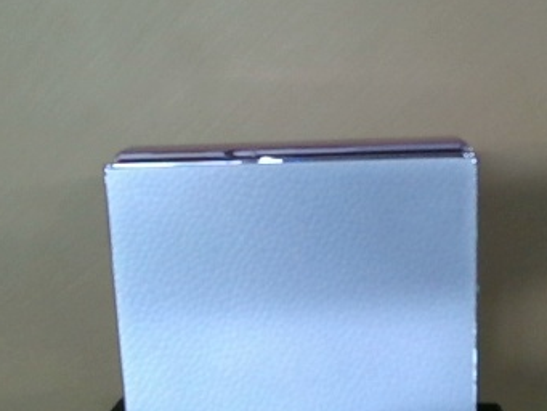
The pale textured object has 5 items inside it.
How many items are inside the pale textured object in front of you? 5 items
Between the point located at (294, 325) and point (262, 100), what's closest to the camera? The point located at (294, 325)
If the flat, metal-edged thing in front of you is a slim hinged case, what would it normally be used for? Holding small items, such as cards
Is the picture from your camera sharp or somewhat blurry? Somewhat blurry
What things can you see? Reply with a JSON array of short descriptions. ["pale blue textured rectangular object with shiny metallic edge", "plain brownish surface"]
